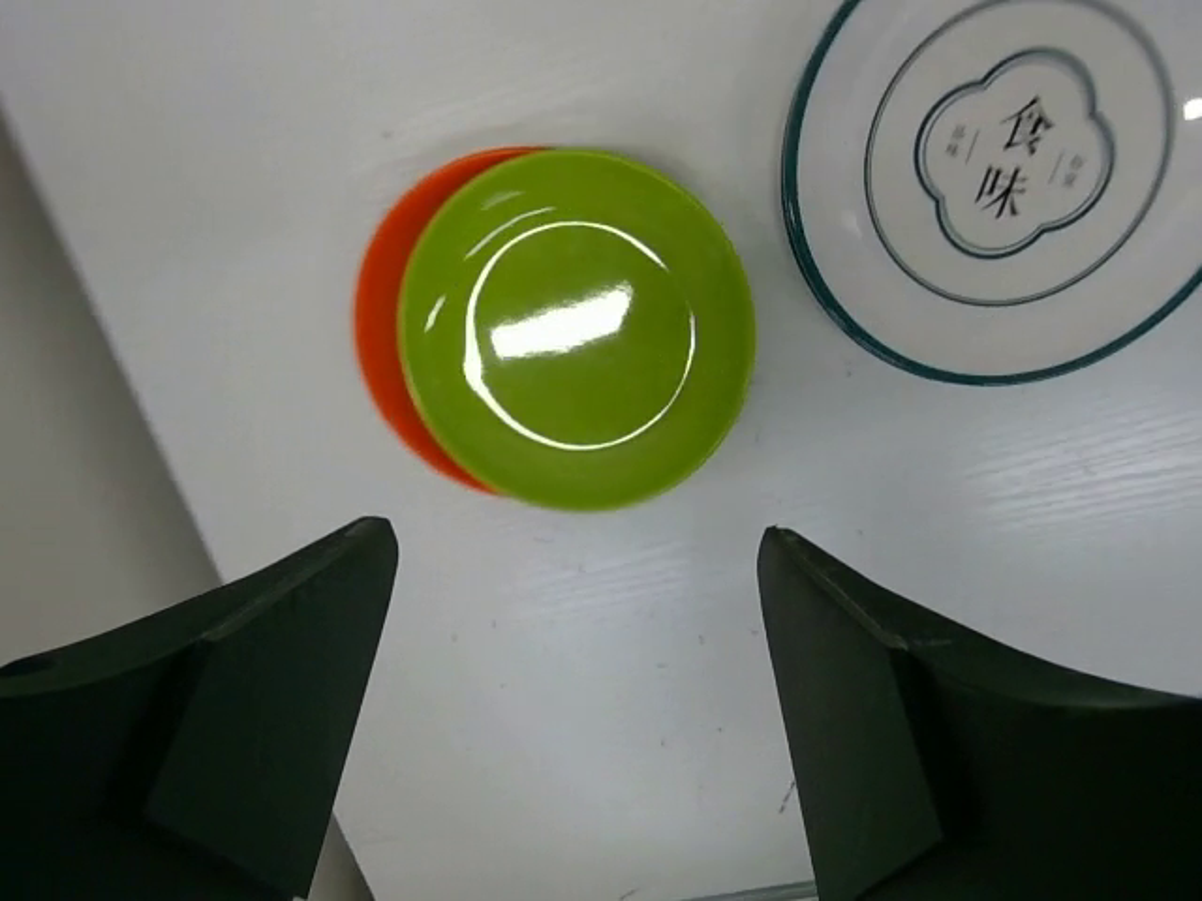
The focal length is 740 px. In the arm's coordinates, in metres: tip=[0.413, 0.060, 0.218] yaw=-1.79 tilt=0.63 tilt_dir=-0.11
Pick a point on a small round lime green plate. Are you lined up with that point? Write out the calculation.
Small round lime green plate: pixel (577, 320)
Spot straight below the gripper: (621, 390)
Gap right in the picture ≈ -0.020 m
Gap up in the picture ≈ 0.030 m
Picture right, in the arm's axes = (cos(yaw), sin(yaw)) = (cos(-1.79), sin(-1.79)) = (-0.217, -0.976)
Picture up, in the arm's axes = (-sin(yaw), cos(yaw)) = (0.976, -0.217)
Move = gap right × picture right + gap up × picture up = -0.020 × (-0.217, -0.976) + 0.030 × (0.976, -0.217) = (0.034, 0.013) m
Goal = tip + move = (0.413, 0.060) + (0.034, 0.013) = (0.447, 0.073) m
Distance to move = √(0.034² + 0.013²) = 0.036 m
Lined up (within 0.02 m)? 0.036 ≥ 0.02, so no
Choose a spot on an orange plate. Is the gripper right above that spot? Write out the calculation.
Orange plate: pixel (378, 299)
Spot straight below the gripper: (621, 390)
Gap right in the picture ≈ -0.104 m
Gap up in the picture ≈ 0.038 m
Picture right, in the arm's axes = (cos(yaw), sin(yaw)) = (cos(-1.79), sin(-1.79)) = (-0.217, -0.976)
Picture up, in the arm's axes = (-sin(yaw), cos(yaw)) = (0.976, -0.217)
Move = gap right × picture right + gap up × picture up = -0.104 × (-0.217, -0.976) + 0.038 × (0.976, -0.217) = (0.060, 0.093) m
Goal = tip + move = (0.413, 0.060) + (0.060, 0.093) = (0.473, 0.153) m
Distance to move = √(0.060² + 0.093²) = 0.111 m
Lined up (within 0.02 m)? 0.111 ≥ 0.02, so no
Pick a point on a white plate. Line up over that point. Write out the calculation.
White plate: pixel (990, 169)
Spot straight below the gripper: (621, 390)
Gap right in the picture ≈ 0.147 m
Gap up in the picture ≈ 0.093 m
Picture right, in the arm's axes = (cos(yaw), sin(yaw)) = (cos(-1.79), sin(-1.79)) = (-0.217, -0.976)
Picture up, in the arm's axes = (-sin(yaw), cos(yaw)) = (0.976, -0.217)
Move = gap right × picture right + gap up × picture up = 0.147 × (-0.217, -0.976) + 0.093 × (0.976, -0.217) = (0.059, -0.164) m
Goal = tip + move = (0.413, 0.060) + (0.059, -0.164) = (0.472, -0.104) m
Distance to move = √(0.059² + (-0.164)²) = 0.174 m
Lined up already (within 0.02 m)? 0.174 ≥ 0.02, so no
